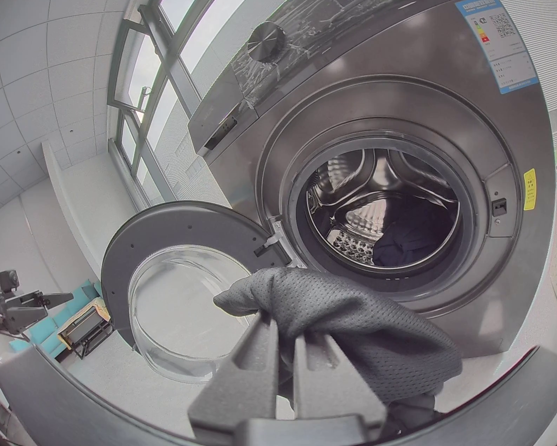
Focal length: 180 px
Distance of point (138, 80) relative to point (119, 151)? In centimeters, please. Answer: 199
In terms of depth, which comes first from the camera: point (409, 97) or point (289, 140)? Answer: point (409, 97)
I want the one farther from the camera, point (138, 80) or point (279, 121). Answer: point (138, 80)
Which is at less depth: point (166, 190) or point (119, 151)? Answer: point (166, 190)
